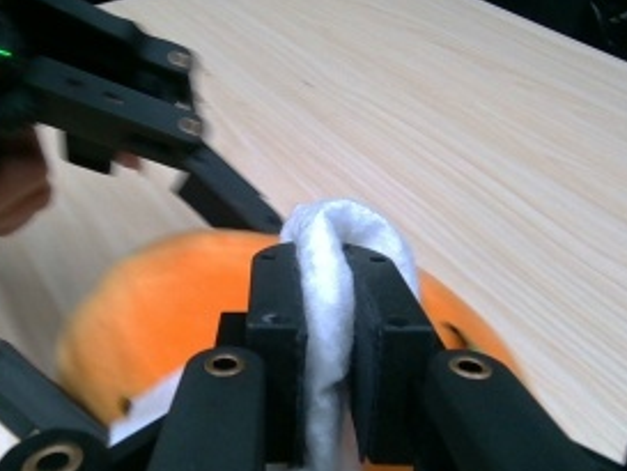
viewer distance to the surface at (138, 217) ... 0.284 m
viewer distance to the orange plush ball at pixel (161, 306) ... 0.105 m
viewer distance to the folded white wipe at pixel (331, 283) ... 0.088 m
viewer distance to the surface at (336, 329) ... 0.085 m
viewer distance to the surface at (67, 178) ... 0.301 m
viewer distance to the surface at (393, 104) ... 0.388 m
